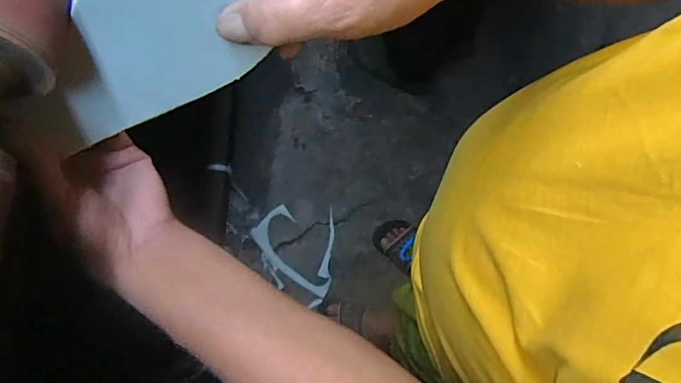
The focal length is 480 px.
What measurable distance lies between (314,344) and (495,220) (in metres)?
0.142

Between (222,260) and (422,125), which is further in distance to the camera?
(422,125)

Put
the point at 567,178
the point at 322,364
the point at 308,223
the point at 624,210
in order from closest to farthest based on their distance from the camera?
the point at 624,210 → the point at 567,178 → the point at 322,364 → the point at 308,223

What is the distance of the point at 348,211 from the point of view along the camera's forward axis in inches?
51.16

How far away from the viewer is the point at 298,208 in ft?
4.202

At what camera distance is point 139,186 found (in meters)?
0.336

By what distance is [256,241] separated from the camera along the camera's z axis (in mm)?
1262

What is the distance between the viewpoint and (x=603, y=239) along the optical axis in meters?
0.253

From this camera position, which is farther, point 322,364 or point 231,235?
point 231,235

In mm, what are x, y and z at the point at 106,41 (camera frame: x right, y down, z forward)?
(-117, -74, 236)

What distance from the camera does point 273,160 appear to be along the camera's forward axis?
1272 mm

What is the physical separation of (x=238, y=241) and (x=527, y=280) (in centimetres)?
102.9

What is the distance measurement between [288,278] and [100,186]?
37.25 inches

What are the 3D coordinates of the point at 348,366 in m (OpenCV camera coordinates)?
(0.005, 0.113, 0.313)

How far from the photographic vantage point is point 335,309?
1.242 meters

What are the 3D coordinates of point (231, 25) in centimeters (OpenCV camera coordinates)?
(-5.1, -7.8, 22.5)

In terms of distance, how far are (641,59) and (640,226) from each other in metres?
0.093

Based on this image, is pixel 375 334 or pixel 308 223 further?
pixel 308 223

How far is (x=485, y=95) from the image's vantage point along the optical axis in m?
1.301

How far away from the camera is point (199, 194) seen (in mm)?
1213

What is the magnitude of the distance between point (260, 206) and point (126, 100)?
99.8 centimetres

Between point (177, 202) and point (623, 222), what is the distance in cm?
109.5

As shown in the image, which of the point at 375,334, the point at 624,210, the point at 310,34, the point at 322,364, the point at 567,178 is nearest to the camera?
the point at 310,34
